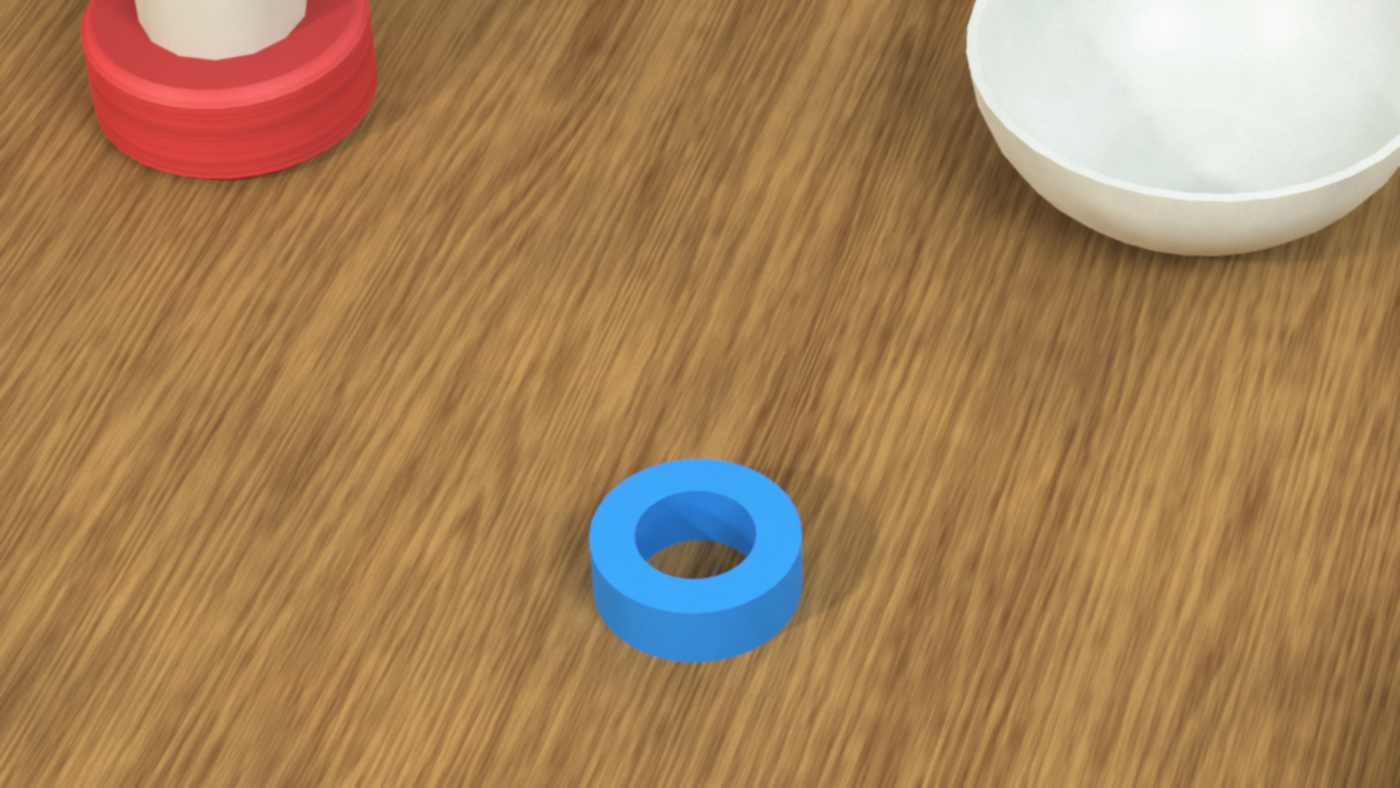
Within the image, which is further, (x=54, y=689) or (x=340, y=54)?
(x=340, y=54)

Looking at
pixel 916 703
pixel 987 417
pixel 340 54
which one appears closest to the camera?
pixel 916 703

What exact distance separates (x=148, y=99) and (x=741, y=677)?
0.269m

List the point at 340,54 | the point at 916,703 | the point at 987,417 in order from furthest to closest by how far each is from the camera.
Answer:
the point at 340,54
the point at 987,417
the point at 916,703

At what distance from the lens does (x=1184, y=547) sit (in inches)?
37.15

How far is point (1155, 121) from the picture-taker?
1.064 metres

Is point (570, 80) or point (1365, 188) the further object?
point (570, 80)

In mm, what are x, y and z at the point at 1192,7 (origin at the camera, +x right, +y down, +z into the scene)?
(150, -118, 1076)

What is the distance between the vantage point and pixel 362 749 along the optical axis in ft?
2.960

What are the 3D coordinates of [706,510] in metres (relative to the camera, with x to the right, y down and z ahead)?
(0.002, 0.031, 0.943)

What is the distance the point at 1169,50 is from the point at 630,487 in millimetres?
248

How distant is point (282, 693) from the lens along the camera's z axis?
917 millimetres

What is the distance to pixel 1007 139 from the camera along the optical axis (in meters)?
0.998

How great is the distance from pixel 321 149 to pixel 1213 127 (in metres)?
0.269

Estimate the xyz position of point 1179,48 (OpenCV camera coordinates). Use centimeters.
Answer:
(14.6, -10.5, 107.6)

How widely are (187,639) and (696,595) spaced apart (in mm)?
136

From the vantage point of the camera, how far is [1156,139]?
1058mm

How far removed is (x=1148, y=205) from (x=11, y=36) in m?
0.375

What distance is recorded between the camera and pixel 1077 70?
106.8cm

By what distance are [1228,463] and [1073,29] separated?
16.8cm

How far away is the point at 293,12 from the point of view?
3.466 ft

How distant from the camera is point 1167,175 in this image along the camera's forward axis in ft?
3.432
